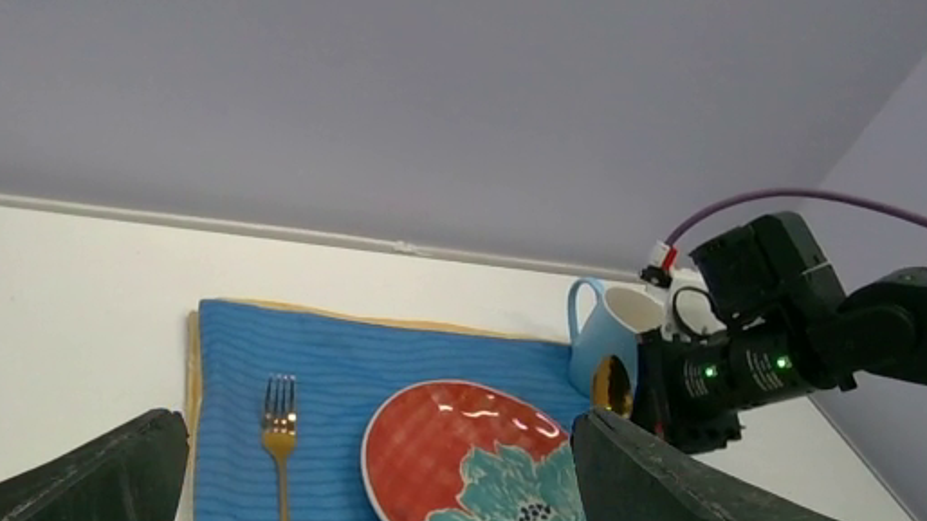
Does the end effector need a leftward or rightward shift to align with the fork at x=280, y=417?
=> left
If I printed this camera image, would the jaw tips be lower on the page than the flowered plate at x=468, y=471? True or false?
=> false
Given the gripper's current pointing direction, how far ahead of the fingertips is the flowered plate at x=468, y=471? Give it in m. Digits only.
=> 0.204
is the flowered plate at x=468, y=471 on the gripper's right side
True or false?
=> true
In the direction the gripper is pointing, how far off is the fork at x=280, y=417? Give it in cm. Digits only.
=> 22.8
